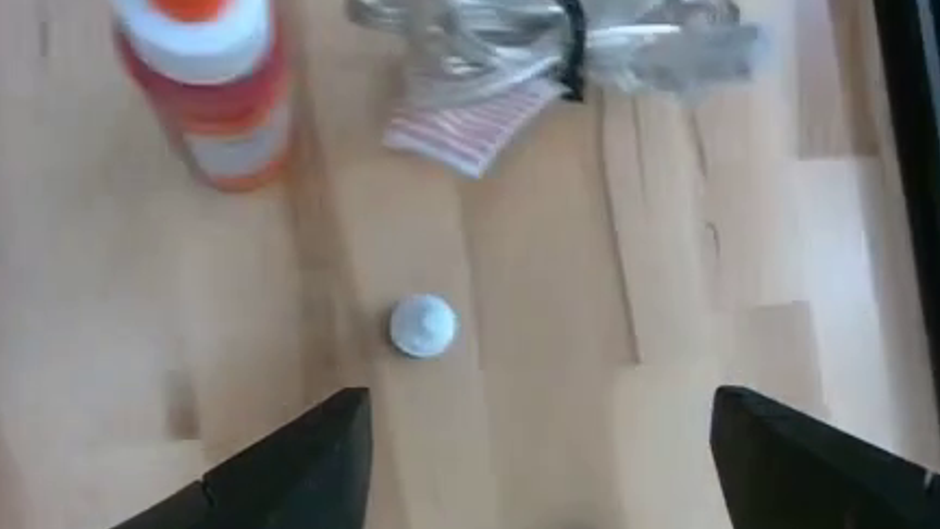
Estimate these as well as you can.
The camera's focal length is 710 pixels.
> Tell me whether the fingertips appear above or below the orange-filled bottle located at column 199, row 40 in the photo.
below
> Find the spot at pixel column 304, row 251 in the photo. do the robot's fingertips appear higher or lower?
lower
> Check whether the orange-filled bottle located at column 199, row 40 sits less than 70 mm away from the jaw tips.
no
